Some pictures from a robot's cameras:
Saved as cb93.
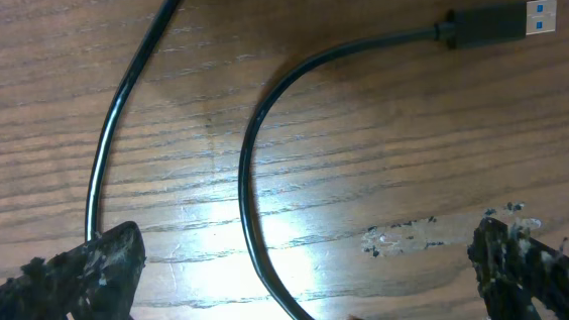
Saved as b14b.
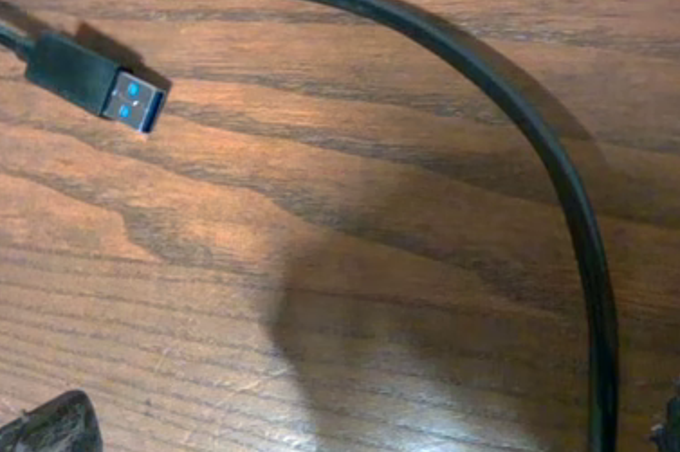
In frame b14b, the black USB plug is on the left.
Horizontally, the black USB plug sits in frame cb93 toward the right.
